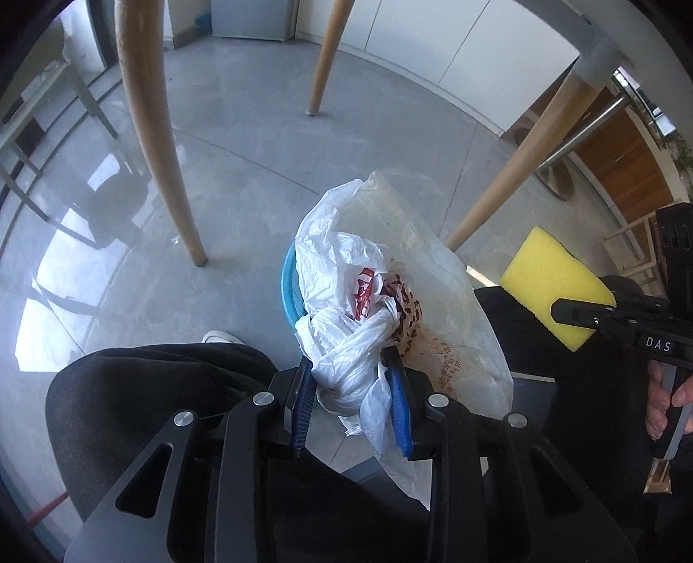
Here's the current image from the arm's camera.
(1) What's the range from the camera to the point at <349, 63> (mm)?
Solution: 947 millimetres
(2) hey which is further back, the point at <241, 303> or the point at <352, 123>
Solution: the point at <352, 123>
(3) closest to cam between the point at <211, 314> and the point at <249, 164>?
Solution: the point at <211, 314>
(4) How far into the scene is the point at <486, 169>, counting from the camera (mm)?
Solution: 925 millimetres
